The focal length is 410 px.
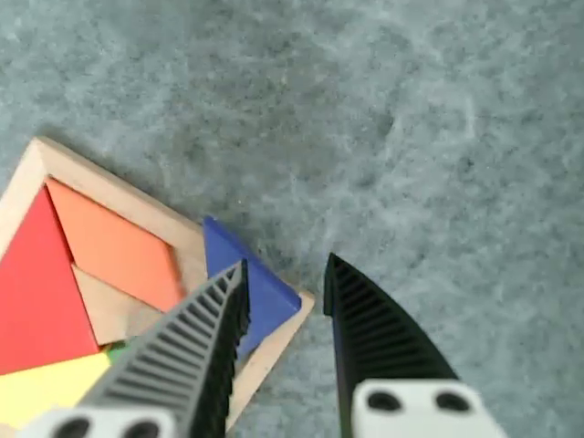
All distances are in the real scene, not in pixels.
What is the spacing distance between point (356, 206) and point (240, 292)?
0.07 m

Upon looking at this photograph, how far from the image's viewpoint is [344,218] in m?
0.17

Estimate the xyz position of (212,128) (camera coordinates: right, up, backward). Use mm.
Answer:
(-30, 35, -158)

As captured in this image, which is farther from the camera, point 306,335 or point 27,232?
point 306,335

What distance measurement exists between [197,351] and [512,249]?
0.14 meters

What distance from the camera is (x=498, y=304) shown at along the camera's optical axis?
0.562 feet

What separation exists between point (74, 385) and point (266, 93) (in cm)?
13.7

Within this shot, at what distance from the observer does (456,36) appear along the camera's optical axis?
155 millimetres

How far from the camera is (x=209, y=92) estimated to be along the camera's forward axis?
15.6 centimetres

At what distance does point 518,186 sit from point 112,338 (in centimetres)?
17.1

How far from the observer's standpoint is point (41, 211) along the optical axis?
15.1 centimetres

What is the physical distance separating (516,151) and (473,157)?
18mm

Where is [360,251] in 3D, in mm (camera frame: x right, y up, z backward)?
(29, -13, -168)

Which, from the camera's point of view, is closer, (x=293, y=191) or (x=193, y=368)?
(x=193, y=368)

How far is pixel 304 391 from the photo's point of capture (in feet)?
0.59

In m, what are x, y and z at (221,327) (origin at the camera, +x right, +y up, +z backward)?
(-0.016, -0.026, -0.099)

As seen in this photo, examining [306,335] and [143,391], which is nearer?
[143,391]

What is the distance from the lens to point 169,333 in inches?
3.73

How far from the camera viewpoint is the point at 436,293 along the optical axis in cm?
17.0

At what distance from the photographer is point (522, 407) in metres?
0.18

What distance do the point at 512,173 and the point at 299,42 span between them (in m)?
0.10
